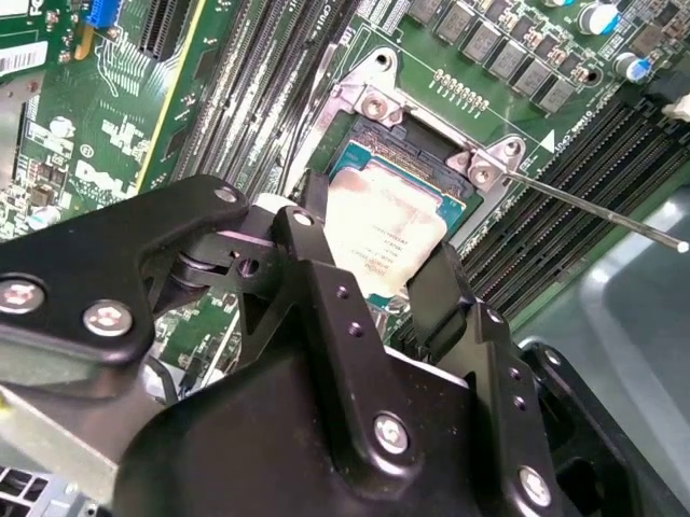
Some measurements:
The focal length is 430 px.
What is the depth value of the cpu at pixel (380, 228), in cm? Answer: 14.5 cm.
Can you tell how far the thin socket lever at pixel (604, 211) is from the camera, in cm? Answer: 11.2 cm.
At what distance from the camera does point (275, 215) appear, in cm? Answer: 11.4 cm.
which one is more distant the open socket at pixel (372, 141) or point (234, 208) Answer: The open socket at pixel (372, 141).
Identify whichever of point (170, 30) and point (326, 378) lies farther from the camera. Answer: Point (170, 30).
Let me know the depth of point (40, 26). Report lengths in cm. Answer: 11.4 cm.
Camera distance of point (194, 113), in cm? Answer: 14.9 cm.
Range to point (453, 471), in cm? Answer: 7.0 cm.
